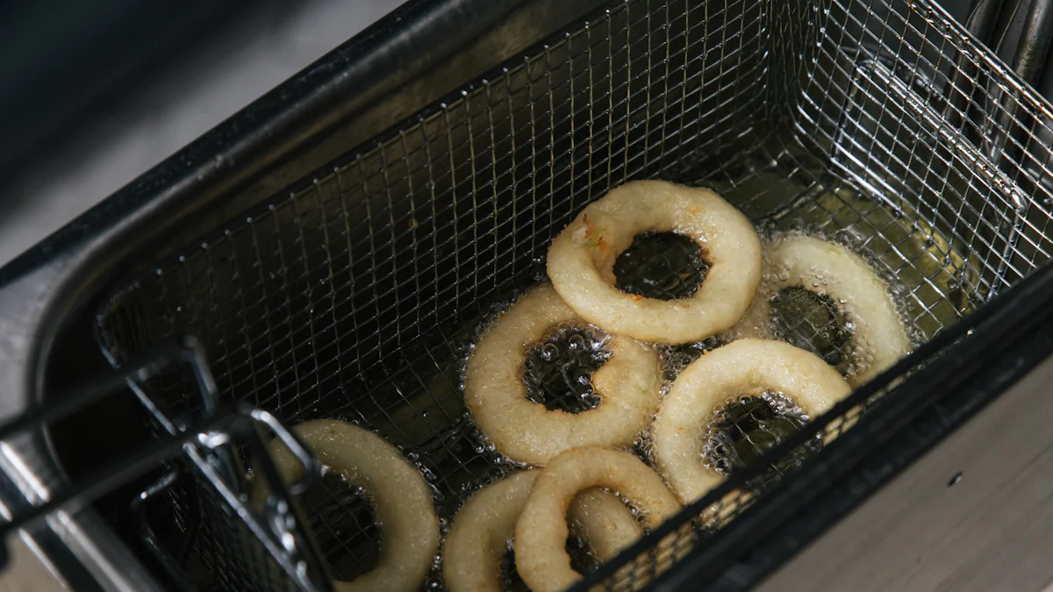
narrower than 50 mm, the pale uncooked dough ring seen at (657, 215)?
A. No
B. Yes
Answer:
A
Looking at this photo, what's the depth of the pale uncooked dough ring seen at (657, 215)?
A. 749 mm
B. 1168 mm
Answer:
A
